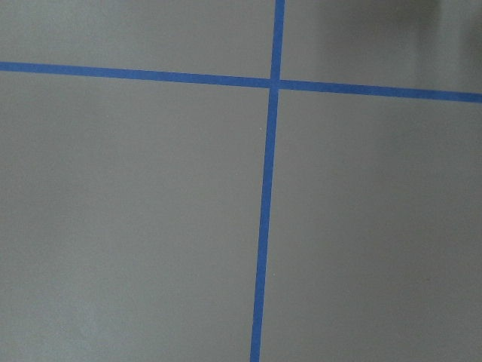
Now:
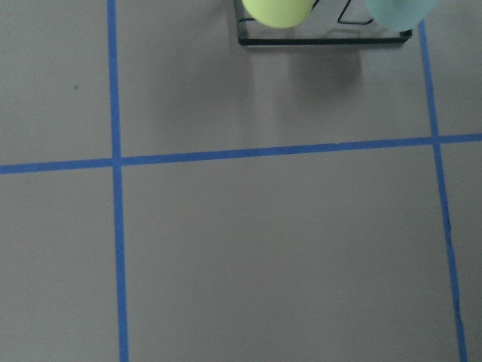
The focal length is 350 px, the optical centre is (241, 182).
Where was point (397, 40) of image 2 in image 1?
out of view
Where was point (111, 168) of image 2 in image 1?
[267, 91]
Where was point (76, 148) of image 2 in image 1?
[233, 63]
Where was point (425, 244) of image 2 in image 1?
out of view
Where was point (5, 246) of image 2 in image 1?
[151, 156]
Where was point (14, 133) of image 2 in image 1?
[172, 38]
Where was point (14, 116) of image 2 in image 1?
[173, 19]
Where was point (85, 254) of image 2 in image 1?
[230, 178]
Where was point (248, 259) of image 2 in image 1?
[402, 213]
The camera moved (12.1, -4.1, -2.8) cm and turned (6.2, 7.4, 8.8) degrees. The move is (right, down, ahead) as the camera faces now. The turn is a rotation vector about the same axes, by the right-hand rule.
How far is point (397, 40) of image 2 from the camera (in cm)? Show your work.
Match in image 1: out of view, so can't triangulate
Estimated depth ≈ 46.4 cm
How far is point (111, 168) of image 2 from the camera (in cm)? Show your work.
Match in image 1: (267, 91)
Lens distortion: small
Without the rotation = (267, 91) rotated by (-6.2, -7.4, -8.8) degrees = (211, 131)
Disparity in x = 211 - 111 = 100 px
Pixels from centre = 211 - 241 = -30 px
Depth = (focal length * move right - pixels from centre * move ahead) / disparity = (350 * 12.1 - (-30) * (-2.8)) / 100 = (4235 - 84) / 100 = 4151 / 100 = 41.5 cm
